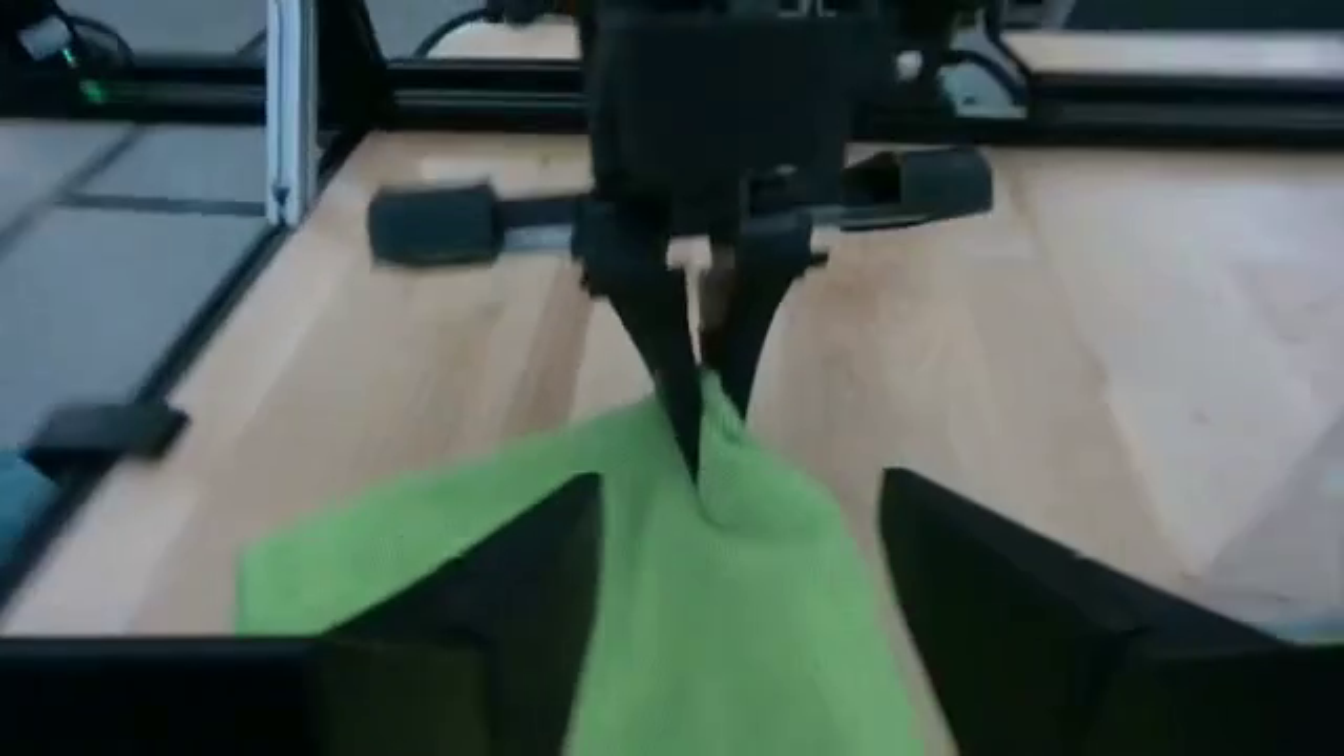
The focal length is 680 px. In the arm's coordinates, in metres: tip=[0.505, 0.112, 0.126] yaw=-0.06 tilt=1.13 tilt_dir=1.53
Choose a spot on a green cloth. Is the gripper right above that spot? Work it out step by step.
Green cloth: at (740, 664)
Spot straight below the gripper: (720, 748)
Gap right in the image ≈ 0.008 m
Gap up in the image ≈ 0.024 m
Image right, in the arm's axes = (cos(yaw), sin(yaw)) = (cos(-0.06), sin(-0.06)) = (0.998, -0.060)
Image up, in the arm's axes = (-sin(yaw), cos(yaw)) = (0.060, 0.998)
Move = gap right × image right + gap up × image up = 0.008 × (0.998, -0.060) + 0.024 × (0.060, 0.998) = (0.009, 0.023) m
New position = tip + move = (0.505, 0.112) + (0.009, 0.023) = (0.514, 0.135) m
Distance to move = √(0.009² + 0.023²) = 0.025 m
Lined up (within 0.02 m)? 0.025 ≥ 0.02, so no
